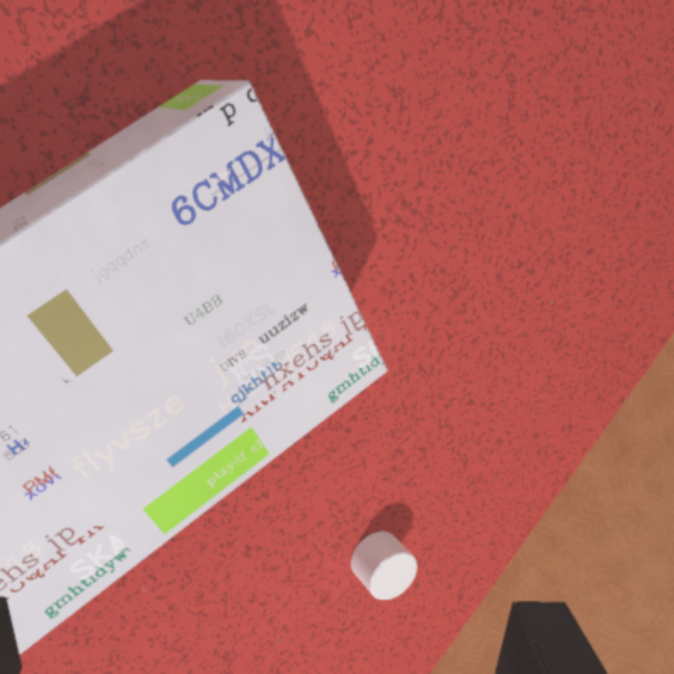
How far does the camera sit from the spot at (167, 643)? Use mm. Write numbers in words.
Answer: Three hundred thirty-six millimetres.
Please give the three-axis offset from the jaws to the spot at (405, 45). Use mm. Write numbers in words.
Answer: Right sixty millimetres; up ninety millimetres; forward two hundred nineteen millimetres.
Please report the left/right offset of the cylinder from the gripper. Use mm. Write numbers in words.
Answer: Right sixty-five millimetres.
